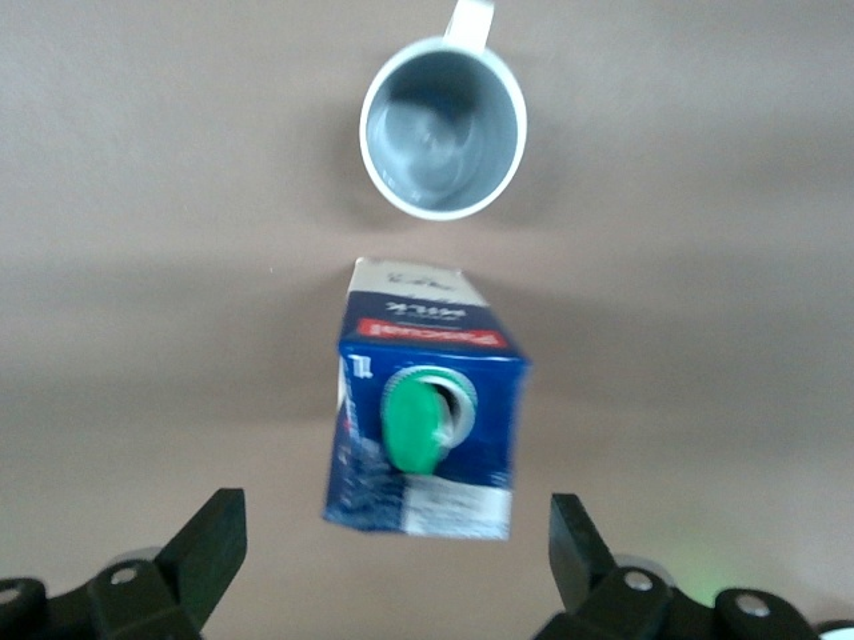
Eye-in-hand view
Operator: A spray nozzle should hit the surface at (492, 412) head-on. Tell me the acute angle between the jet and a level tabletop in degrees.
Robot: 85
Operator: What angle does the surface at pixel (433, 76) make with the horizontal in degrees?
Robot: 82
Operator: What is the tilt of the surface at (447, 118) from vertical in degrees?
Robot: 85
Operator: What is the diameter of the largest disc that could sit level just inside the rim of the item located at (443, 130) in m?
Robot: 0.077
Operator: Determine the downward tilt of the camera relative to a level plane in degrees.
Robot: 74
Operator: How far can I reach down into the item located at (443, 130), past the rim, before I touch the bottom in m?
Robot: 0.094
